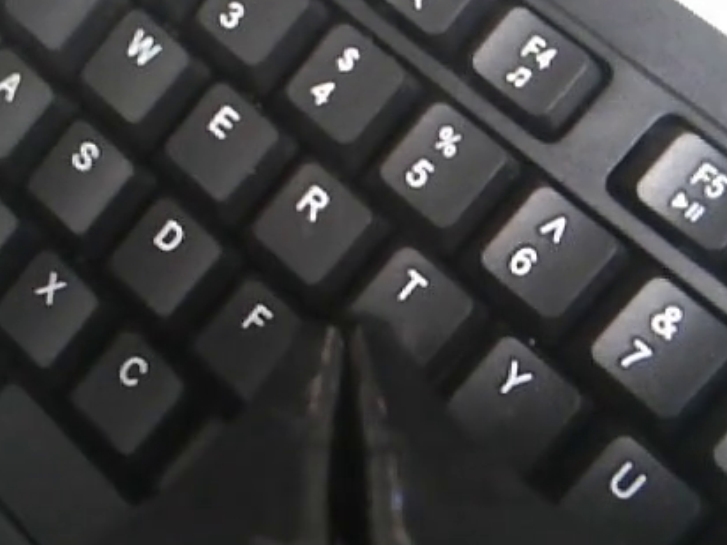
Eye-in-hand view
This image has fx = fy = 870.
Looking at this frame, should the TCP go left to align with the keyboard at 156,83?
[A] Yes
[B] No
[A]
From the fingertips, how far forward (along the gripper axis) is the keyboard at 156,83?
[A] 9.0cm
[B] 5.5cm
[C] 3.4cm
[C]
